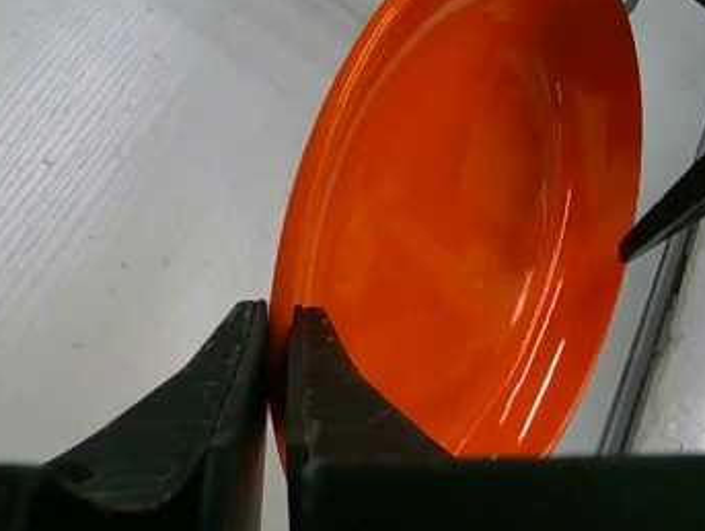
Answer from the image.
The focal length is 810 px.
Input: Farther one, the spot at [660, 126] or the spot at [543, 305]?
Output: spot at [660, 126]
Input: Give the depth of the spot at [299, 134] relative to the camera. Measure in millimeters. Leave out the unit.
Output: 434
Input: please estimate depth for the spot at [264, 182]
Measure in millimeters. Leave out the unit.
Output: 420
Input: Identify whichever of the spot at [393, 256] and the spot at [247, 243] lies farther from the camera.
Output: spot at [247, 243]
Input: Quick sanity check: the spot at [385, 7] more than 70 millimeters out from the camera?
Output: yep
